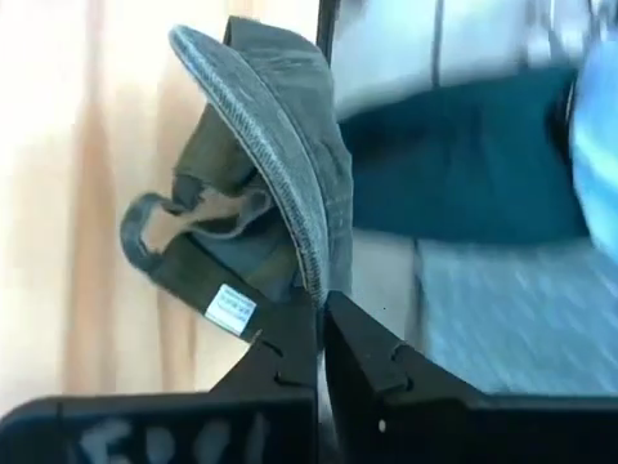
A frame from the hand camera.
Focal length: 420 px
### What's the length of the vector from pixel 383,339 to pixel 111,157?
a) 213 mm
b) 118 mm
a) 213 mm

### How far off is pixel 285,340 from pixel 32,48?
a) 368 mm
b) 215 mm
b) 215 mm

### Depth reading at pixel 383,339?
a) 21 mm
b) 41 mm
c) 78 mm
d) 150 mm
c) 78 mm

### What depth would a depth sensor at the camera report for pixel 218,369?
a) 314 mm
b) 469 mm
a) 314 mm

